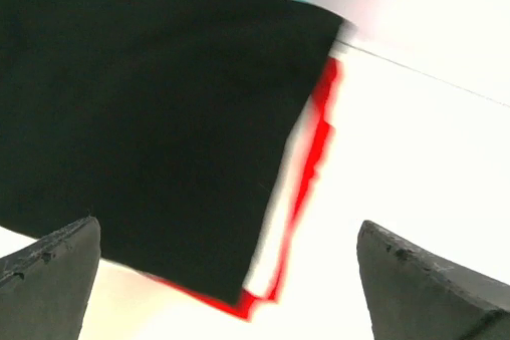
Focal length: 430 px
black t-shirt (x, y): 134,120
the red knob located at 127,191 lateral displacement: not visible
